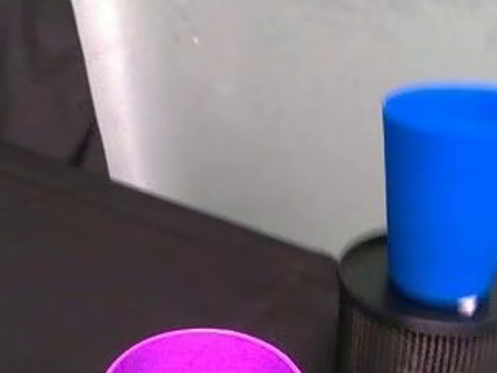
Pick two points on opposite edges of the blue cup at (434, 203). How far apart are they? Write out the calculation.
Actual size ≈ 9.7 cm
Endpoints: (405, 293), (475, 83)
Apparent size = √((475 - 405)² + (293 - 83)²) = 221 px
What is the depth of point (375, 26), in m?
0.69
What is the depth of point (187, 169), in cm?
100.6
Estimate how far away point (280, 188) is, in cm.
87.9
